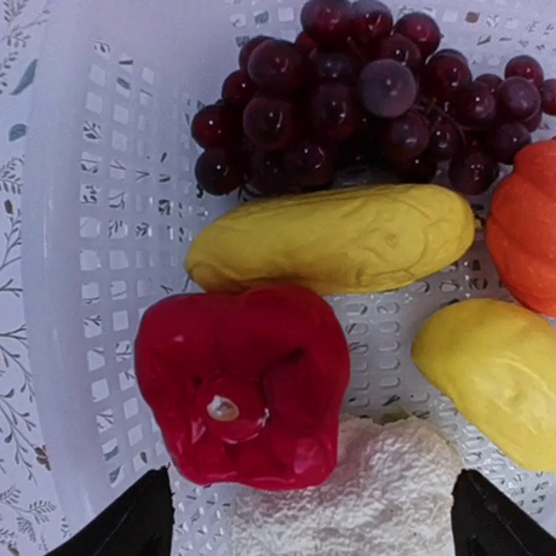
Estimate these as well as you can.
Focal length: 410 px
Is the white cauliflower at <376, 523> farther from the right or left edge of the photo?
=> left
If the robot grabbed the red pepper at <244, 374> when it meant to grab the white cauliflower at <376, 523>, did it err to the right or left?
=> left
